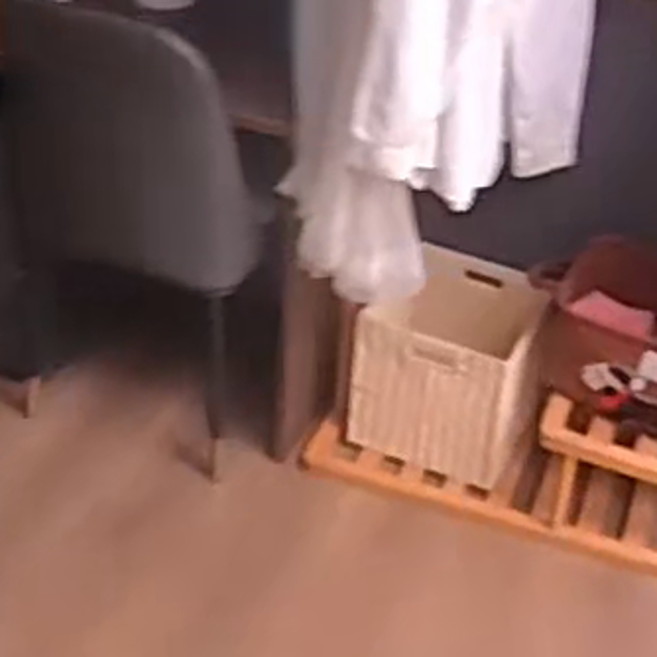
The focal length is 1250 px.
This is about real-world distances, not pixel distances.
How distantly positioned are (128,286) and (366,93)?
62.9 centimetres

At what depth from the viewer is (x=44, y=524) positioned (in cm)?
216.8

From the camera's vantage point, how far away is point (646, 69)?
2043mm

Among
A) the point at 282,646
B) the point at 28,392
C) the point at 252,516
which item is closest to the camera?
the point at 282,646

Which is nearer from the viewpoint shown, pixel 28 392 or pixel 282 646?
pixel 282 646

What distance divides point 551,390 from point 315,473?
1.519ft

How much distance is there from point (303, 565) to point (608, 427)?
1.793 feet

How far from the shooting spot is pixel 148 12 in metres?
2.355

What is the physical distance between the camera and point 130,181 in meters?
2.079

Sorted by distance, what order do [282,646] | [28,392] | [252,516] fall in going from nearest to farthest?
[282,646]
[252,516]
[28,392]

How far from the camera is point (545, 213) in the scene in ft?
7.334

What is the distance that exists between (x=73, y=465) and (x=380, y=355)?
568 millimetres

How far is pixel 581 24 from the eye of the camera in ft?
6.748

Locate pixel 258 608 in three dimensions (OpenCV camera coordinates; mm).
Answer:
(-103, 428, 2020)

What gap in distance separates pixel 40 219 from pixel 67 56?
365mm

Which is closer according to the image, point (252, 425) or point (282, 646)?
point (282, 646)

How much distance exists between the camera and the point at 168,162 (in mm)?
2019

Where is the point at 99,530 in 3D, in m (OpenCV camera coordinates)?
(-0.368, 0.323, 2.150)

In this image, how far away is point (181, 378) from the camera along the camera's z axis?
7.462 feet

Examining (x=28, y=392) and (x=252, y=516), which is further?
(x=28, y=392)

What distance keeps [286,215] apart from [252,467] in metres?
0.467

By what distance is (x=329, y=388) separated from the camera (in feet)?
7.500

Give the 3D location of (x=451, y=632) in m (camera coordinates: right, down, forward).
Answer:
(0.190, 0.457, 1.953)
